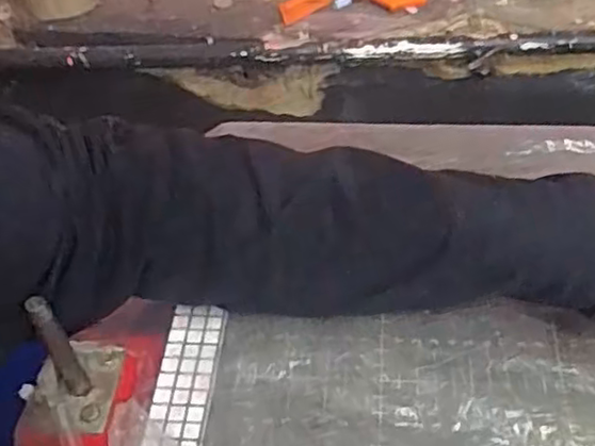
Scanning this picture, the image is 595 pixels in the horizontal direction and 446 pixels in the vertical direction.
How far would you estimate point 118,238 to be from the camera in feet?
1.171

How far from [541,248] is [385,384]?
4.46 inches

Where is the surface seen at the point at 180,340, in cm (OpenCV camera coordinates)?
(-6.7, 6.9, 39.7)

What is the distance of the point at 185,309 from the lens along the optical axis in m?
0.409

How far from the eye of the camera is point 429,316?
39.6 centimetres

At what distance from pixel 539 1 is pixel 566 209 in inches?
24.68

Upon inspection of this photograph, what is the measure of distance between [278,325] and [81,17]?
64.1 centimetres

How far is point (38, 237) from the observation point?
332mm

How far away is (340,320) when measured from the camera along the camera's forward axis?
1.301 feet

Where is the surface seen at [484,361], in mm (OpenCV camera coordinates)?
(105, 78, 370)

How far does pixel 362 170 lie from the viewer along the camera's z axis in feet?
1.172

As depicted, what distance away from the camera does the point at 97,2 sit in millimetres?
875

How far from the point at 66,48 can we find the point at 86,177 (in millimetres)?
585

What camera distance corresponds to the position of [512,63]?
80.5cm

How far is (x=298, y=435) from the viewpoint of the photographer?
1.141 ft

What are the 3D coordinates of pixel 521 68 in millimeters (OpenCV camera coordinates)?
(270, -184, 814)

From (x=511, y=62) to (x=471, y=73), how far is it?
51 mm

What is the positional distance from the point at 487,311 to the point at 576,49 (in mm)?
509
